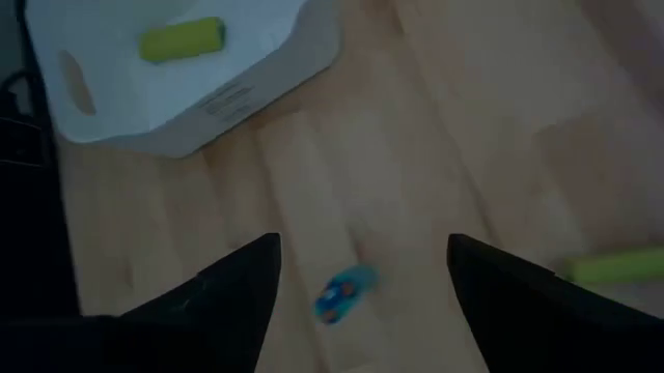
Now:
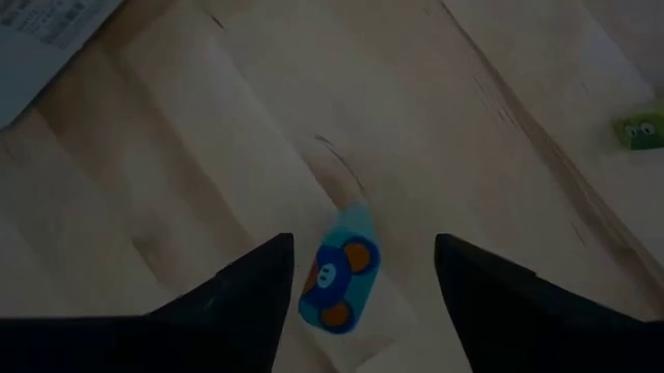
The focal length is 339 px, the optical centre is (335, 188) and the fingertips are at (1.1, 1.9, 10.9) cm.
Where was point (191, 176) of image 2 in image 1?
[274, 216]
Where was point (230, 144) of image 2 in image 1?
[304, 203]
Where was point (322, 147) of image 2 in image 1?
[361, 223]
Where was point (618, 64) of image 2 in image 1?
[571, 223]
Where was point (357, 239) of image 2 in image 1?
[353, 279]
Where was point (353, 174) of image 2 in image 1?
[375, 244]
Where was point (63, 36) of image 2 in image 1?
[232, 118]
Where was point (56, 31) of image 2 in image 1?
[229, 116]
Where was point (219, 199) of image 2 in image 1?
[287, 234]
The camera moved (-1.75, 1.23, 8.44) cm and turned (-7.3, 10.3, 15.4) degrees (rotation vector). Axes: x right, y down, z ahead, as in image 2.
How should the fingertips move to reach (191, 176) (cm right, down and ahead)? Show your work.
Match in image 1: (274, 216)
Lens distortion: small, but the point shifts too little to triangulate reliably
Estimated depth ~ 16.0 cm
Right of the camera = (x - centre x) * depth / focal length = (191 - 335) * 16.0 / 339 = -6.8 cm
Down from the camera = (y - centre y) * depth / focal length = (176 - 188) * 16.0 / 339 = -0.6 cm
Offset = (right, down, depth) - fingertips = (-6.8, -0.6, 16.0) - (1.1, 1.9, 10.9) = (-7.9, -2.5, 5.1) cm
Between the fingers? no
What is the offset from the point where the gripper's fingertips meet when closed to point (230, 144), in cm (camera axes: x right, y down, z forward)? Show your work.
Match in image 1: (304, 203)
Lens distortion: small
Without the rotation = (304, 203) rotated by (7.3, -10.3, -15.4) degrees = (241, 176)
Shift in y = 176 - 144 = 32 px
Pixels from centre = 176 - 188 = -12 px
Depth = (focal length * move down - pixels from centre * move ahead) / shift = (339 * 1.23 - (-12) * 8.44) / 32 = (416.97 - (-101.28)) / 32 = 518.25 / 32 = 16.2 cm
Right of the camera = (x - centre x) * depth / focal length = (230 - 335) * 16.2 / 339 = -5.0 cm
Down from the camera = (y - centre y) * depth / focal length = (144 - 188) * 16.2 / 339 = -2.1 cm
Offset = (right, down, depth) - fingertips = (-5.0, -2.1, 16.2) - (1.1, 1.9, 10.9) = (-6.1, -4.0, 5.3) cm
Between the fingers? no
